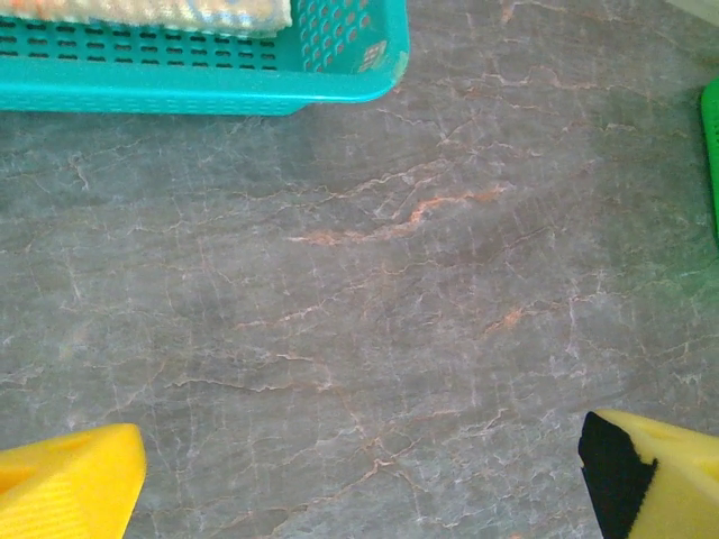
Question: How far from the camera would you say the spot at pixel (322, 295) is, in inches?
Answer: Maybe 12.0 in.

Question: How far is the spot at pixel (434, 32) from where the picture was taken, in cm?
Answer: 35.2 cm from the camera.

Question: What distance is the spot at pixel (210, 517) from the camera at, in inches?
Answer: 10.7 in from the camera.

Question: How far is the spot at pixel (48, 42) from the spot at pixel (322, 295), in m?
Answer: Just about 0.227 m.

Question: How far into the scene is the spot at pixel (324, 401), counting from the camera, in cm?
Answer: Looks like 29.9 cm.

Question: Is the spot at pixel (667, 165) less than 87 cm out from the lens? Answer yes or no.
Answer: yes

